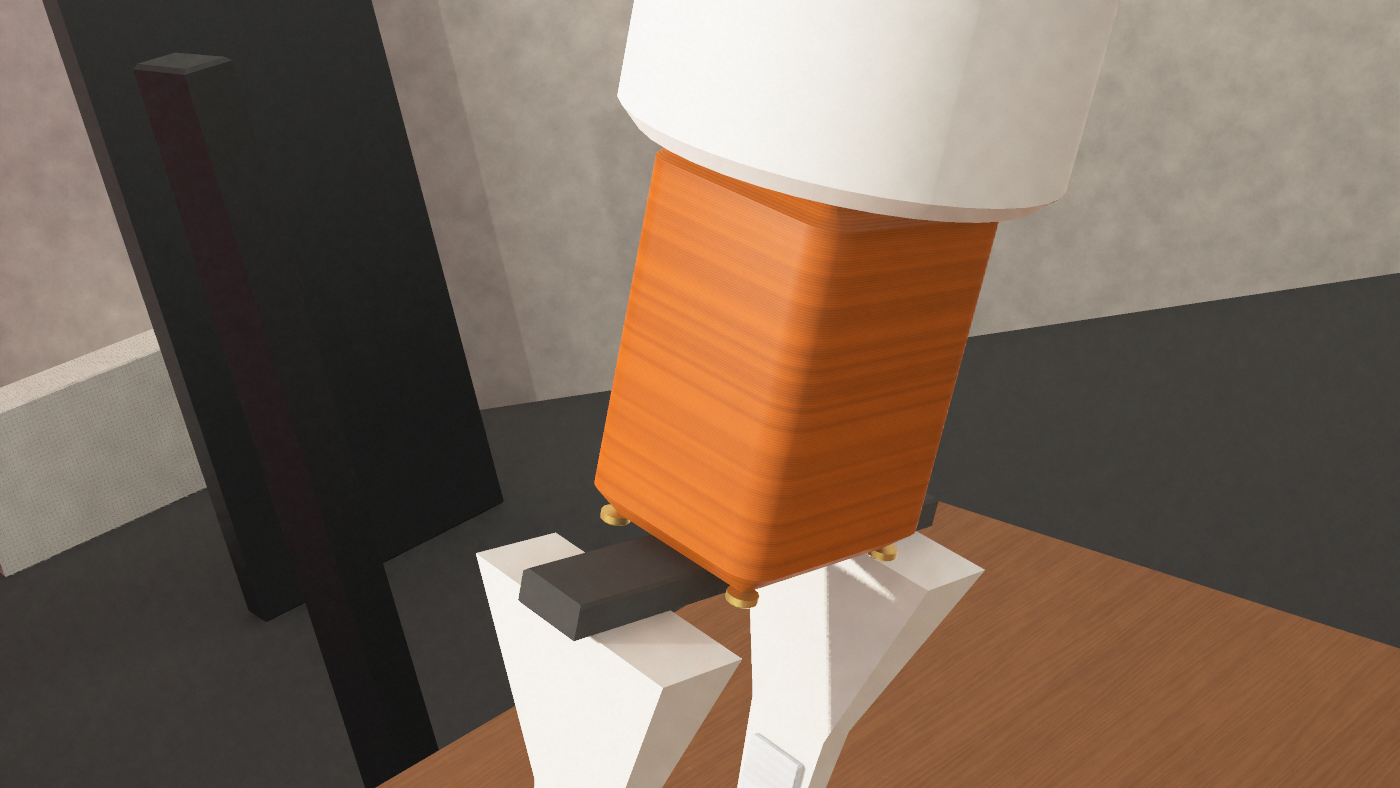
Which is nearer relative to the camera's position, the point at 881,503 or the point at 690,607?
the point at 881,503

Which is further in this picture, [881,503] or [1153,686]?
[1153,686]

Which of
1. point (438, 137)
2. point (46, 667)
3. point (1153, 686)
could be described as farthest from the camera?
point (438, 137)

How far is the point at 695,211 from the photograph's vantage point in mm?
243

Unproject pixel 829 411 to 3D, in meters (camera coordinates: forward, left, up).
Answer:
(0.242, -0.019, -0.002)

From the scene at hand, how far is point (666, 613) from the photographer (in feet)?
0.84

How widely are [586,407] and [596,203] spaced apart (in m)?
0.42

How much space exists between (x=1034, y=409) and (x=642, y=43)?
2884 mm

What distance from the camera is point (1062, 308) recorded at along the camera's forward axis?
11.103 feet

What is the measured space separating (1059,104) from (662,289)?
63 millimetres

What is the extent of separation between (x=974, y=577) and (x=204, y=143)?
1283 mm

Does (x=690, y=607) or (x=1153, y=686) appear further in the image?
(x=690, y=607)

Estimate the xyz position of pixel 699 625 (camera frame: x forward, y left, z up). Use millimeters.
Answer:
(945, 0, -129)

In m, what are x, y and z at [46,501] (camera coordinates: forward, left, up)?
(3.256, 1.257, -0.207)

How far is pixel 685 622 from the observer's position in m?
0.25

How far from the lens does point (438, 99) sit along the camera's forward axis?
10.857 feet

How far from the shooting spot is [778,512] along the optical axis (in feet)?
0.80

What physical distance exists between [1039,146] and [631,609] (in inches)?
3.47

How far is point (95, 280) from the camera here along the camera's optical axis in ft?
11.54

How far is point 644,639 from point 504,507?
2.88 m

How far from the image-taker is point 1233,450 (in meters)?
2.76

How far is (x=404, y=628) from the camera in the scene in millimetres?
2748

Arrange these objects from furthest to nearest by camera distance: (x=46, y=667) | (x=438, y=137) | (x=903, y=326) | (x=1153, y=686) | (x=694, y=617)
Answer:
1. (x=438, y=137)
2. (x=46, y=667)
3. (x=694, y=617)
4. (x=1153, y=686)
5. (x=903, y=326)
